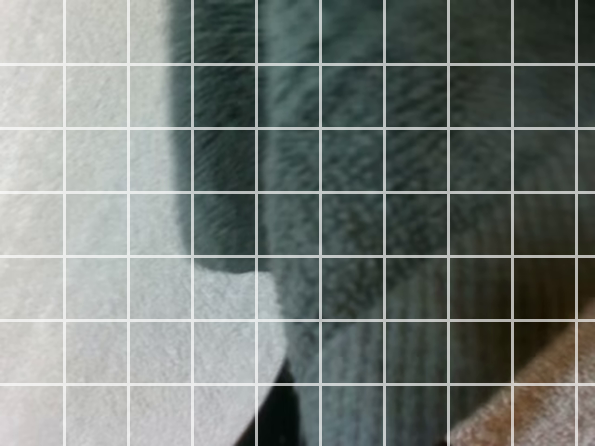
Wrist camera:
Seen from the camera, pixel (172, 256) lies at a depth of 31.3 cm.
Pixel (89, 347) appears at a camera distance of 34.9 cm.
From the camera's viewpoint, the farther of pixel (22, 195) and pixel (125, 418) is pixel (22, 195).
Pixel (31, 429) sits 38.0 cm from the camera.
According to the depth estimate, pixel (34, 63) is 40.4 cm from the camera.
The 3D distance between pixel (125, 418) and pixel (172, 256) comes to 9.8 cm.
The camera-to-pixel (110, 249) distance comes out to 34.4 cm.
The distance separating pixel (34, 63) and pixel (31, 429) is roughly 25.3 cm.
